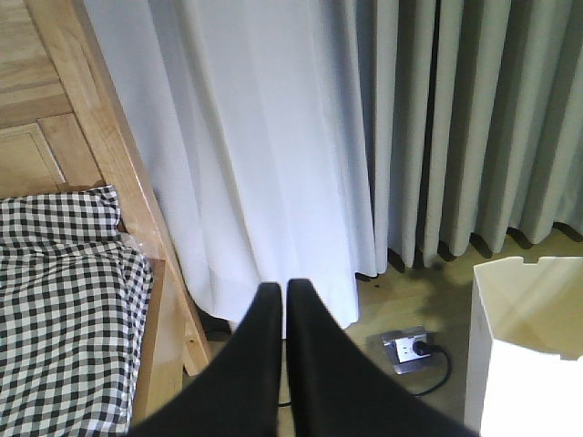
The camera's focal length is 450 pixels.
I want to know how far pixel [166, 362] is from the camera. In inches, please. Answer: 32.5 inches or so.
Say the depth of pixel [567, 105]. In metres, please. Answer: It's roughly 1.141 metres from the lens.
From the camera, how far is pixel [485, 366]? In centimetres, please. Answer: About 68.9 centimetres.
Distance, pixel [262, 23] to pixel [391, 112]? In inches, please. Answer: Roughly 15.6 inches.
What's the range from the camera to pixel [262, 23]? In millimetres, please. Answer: That's 852 millimetres.
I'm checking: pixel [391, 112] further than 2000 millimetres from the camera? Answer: nope
